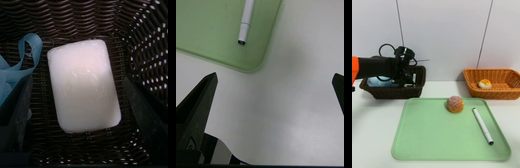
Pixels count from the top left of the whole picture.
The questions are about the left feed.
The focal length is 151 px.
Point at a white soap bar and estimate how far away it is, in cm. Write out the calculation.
Location: (84, 85)
Edges: (74, 42), (92, 131)
Apparent size = √((92 − 74)² + (131 − 42)²) = 91 px
Actual size ≈ 8.6 cm
Depth = focal length × actual size / apparent size = 151 × 8.6 / 91 = 14.3 cm
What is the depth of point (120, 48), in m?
0.17
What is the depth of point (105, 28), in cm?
17.1
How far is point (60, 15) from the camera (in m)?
0.15
